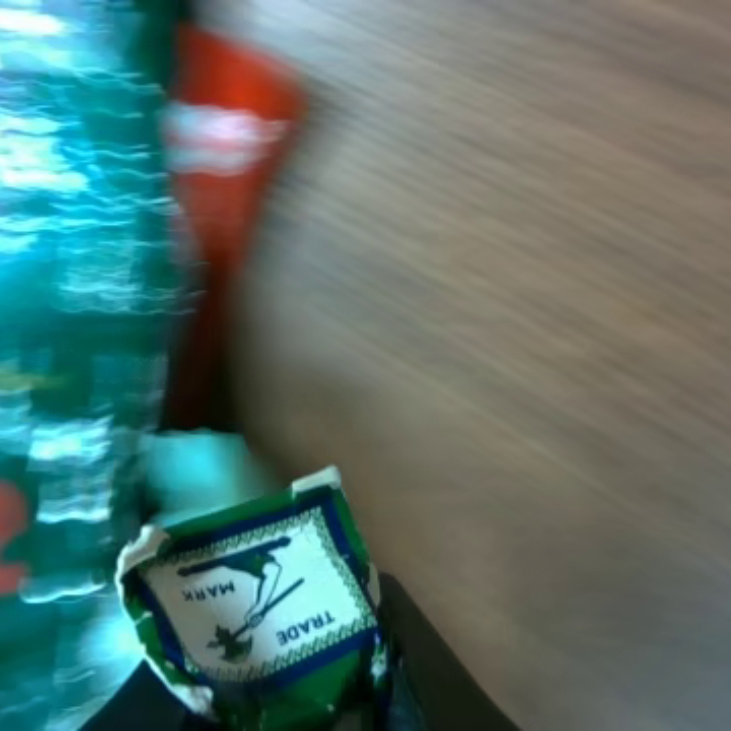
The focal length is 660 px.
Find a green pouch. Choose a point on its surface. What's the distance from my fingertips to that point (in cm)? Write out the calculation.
Where the fingertips would meet: at (301, 604), depth ≈ 9.5 cm
Green pouch: at (248, 581), depth ≈ 6.9 cm
Forward = object depth - fingertip depth = 6.9 - 9.5 = -2.6 cm
Right of the fingertips ≈ -0.5 cm
Down from the fingertips ≈ -1.2 cm
Total distance = √(forward² + right² + down²) = √((-2.6)² + (-0.5)² + (-1.2)²) = 2.9 cm
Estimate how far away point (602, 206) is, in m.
0.125
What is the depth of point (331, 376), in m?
0.154
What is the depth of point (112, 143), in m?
0.143
